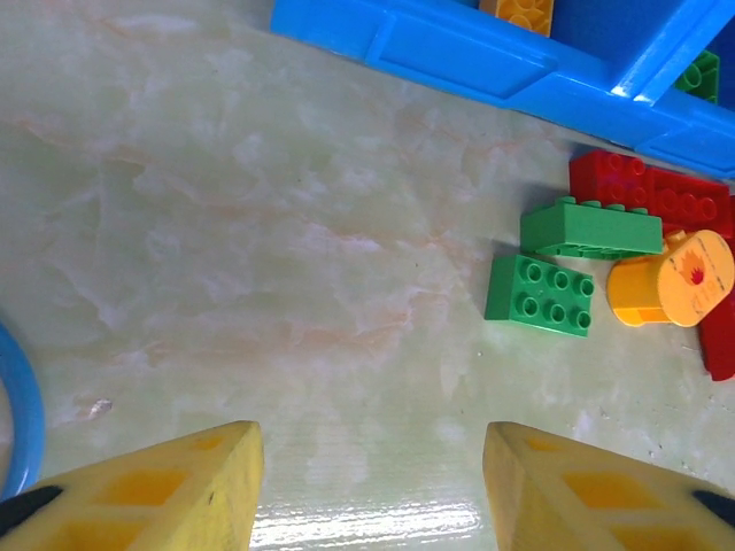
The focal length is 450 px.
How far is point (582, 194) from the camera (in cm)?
24.3
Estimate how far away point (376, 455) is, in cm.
19.8
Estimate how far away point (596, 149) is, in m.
0.238
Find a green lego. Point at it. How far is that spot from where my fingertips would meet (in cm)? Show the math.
Where the fingertips would meet: at (372, 416), depth ≈ 9.5 cm
Green lego: at (536, 293), depth ≈ 21.3 cm
Ahead = object depth - fingertip depth = 21.3 - 9.5 = 11.8 cm
Right of the fingertips ≈ 7.9 cm
Down from the fingertips ≈ -2.1 cm
Total distance = sqrt(ahead^2 + right^2 + down^2) = sqrt(11.8^2 + 7.9^2 + (-2.1)^2) = 14.4 cm
